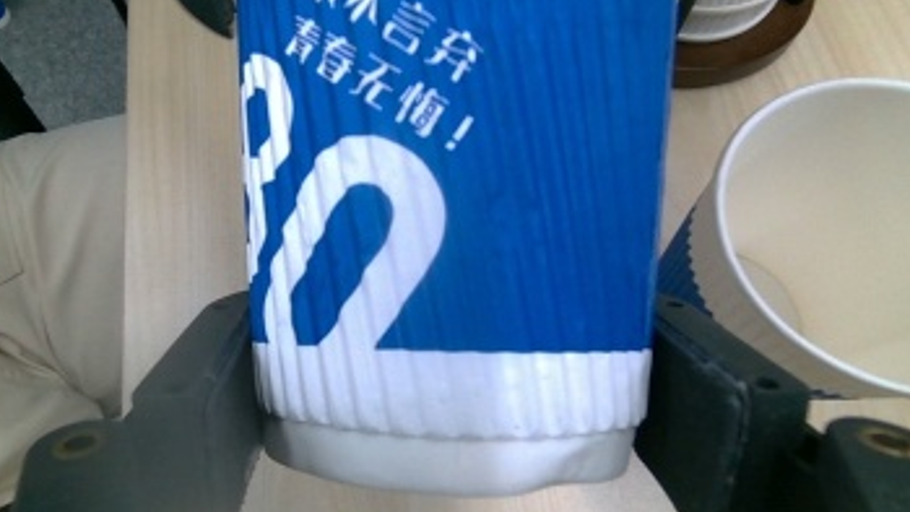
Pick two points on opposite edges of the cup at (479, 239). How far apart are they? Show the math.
Physical size ≈ 5.2 cm
Opposite edges: (248, 239), (659, 239)
Size in pixels = 659 - 248 = 411 px
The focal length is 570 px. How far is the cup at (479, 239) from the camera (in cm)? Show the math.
Distance from the camera = focal length * physical size / size in pixels = 570 * 5.2 / 411 = 7.2 cm
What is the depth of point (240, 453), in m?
0.076
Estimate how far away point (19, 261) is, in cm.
33.2
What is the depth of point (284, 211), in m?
0.071
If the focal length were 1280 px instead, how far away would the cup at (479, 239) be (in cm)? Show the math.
Distance from the camera = focal length * physical size / size in pixels = 1280 * 5.2 / 411 = 16.2 cm
